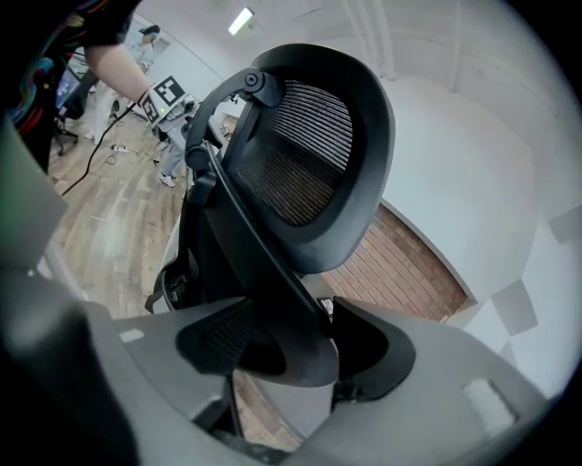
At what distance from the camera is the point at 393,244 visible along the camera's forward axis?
2.517 feet

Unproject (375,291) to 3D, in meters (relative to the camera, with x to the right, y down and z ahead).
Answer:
(0.521, 0.388, 0.764)

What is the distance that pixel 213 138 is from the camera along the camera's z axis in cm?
27.1

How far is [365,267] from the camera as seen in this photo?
2.725ft

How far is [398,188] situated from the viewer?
2.365 ft

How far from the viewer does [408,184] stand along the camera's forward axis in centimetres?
68.9

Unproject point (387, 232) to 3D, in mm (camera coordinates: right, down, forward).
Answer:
(616, 8, 797)

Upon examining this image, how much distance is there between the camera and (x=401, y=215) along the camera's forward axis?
70.7 centimetres

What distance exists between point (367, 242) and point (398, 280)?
31.8cm

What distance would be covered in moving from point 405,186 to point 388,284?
2.064 feet

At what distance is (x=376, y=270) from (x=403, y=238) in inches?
10.71

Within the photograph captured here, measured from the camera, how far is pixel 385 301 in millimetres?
719

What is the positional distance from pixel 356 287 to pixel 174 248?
45.27 inches

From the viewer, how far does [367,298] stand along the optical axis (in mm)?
777

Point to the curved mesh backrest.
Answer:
(309,155)
